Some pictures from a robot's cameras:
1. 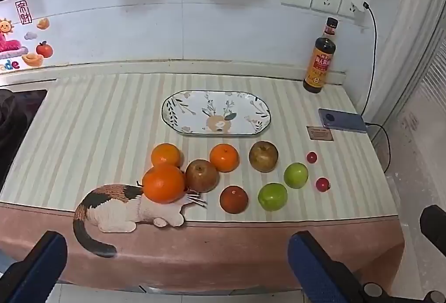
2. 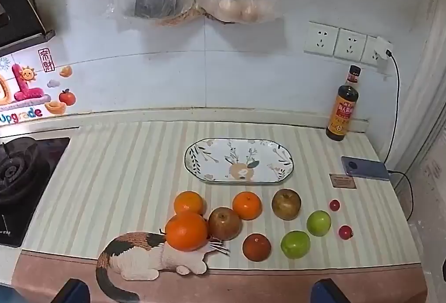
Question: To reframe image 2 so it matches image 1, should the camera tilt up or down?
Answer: down

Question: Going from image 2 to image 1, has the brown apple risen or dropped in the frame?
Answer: risen

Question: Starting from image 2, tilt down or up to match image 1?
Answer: down

